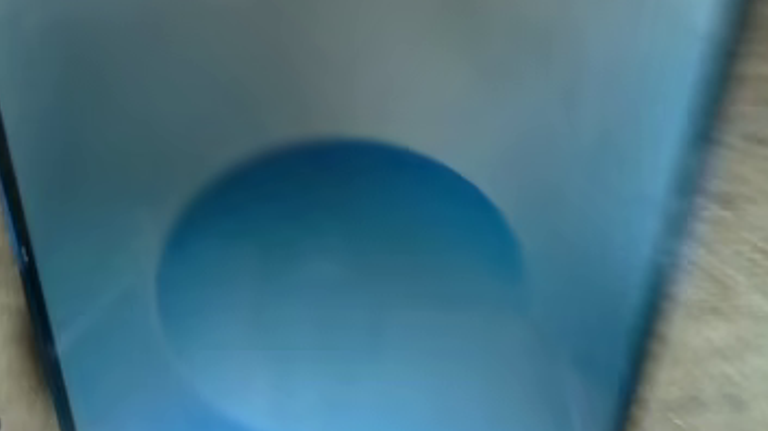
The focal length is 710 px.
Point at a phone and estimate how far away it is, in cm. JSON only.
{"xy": [351, 53], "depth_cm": 7.0}
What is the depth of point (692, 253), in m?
0.089
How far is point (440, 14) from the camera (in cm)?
6.8
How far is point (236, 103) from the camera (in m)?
0.073
